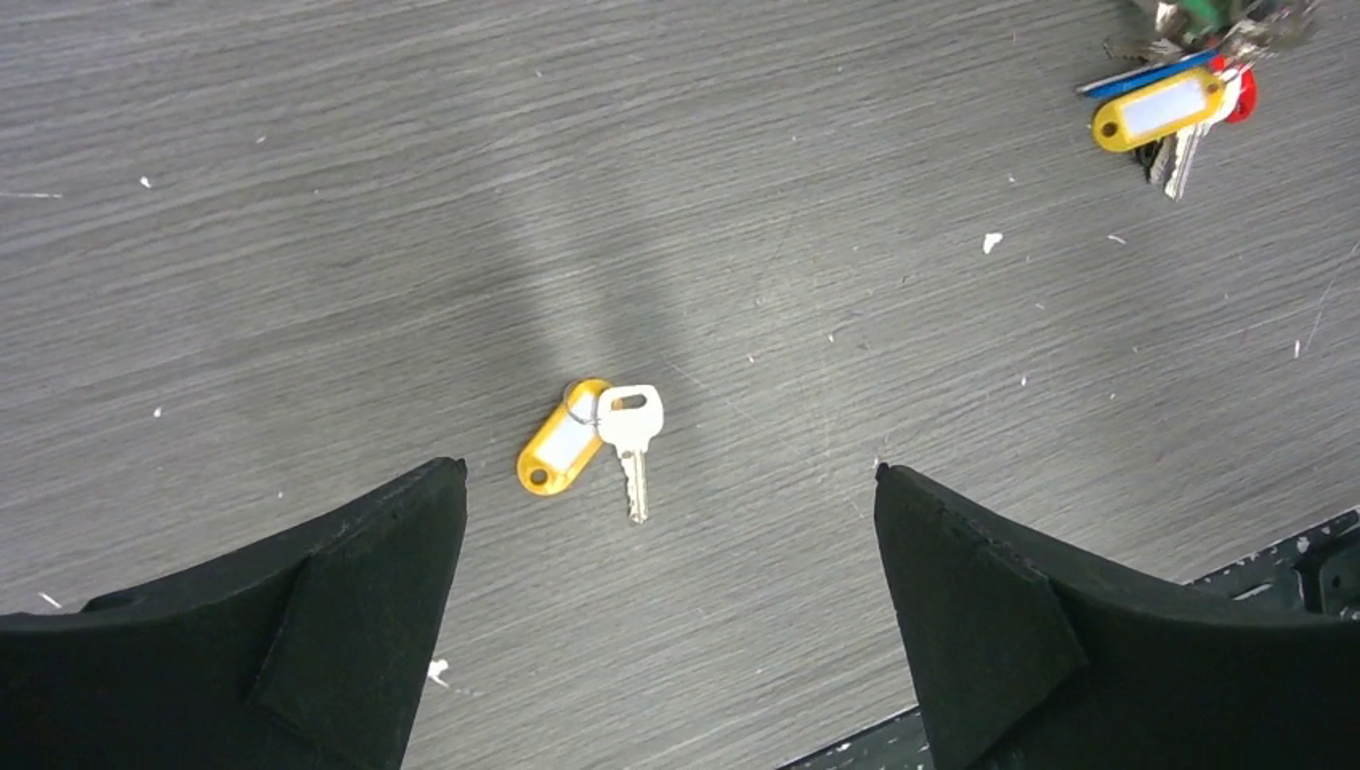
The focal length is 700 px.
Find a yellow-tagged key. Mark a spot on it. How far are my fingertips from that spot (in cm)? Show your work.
Where the fingertips would meet: at (668, 472), depth ≈ 14.9 cm
Yellow-tagged key: at (1177, 103), depth ≈ 28.2 cm
Ahead = object depth − fingertip depth = 28.2 − 14.9 = 13.3 cm
Right of the fingertips ≈ 20.8 cm
Down from the fingertips ≈ -13.6 cm
Total distance = √(ahead² + right² + down²) = √(13.3² + 20.8² + (-13.6)²) = 28.2 cm
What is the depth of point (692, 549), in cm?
27.5
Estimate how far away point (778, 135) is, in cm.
26.3
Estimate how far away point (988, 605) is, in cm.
9.3
